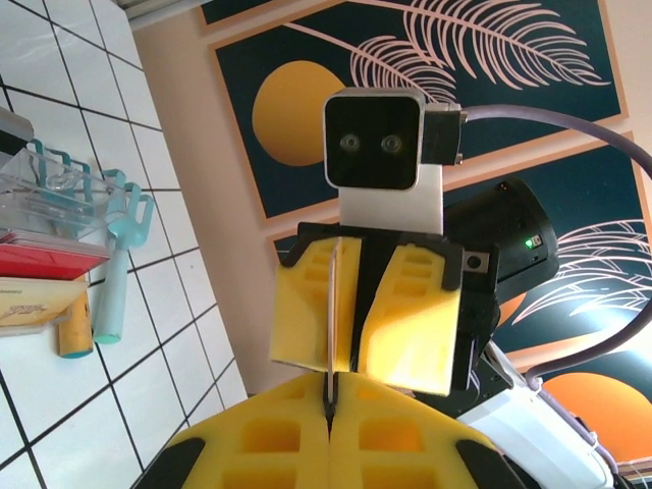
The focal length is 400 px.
Question: The spot at pixel (111, 185): more than 0.2 m from the lens or not? (Y/N)
Answer: Y

Question: Estimate the distance between the camera and the spot at pixel (238, 307).
Answer: ~0.741 m

Question: Tell me how far it is between the spot at pixel (238, 307) and the spot at pixel (181, 216).
Answer: ~0.199 m

Question: What's the length of the vector from the spot at pixel (500, 235) to the spot at pixel (561, 158)?
Answer: ~0.533 m

Question: Who's closer to the camera, the spot at pixel (523, 146) or the spot at pixel (565, 380)?
Answer: the spot at pixel (523, 146)

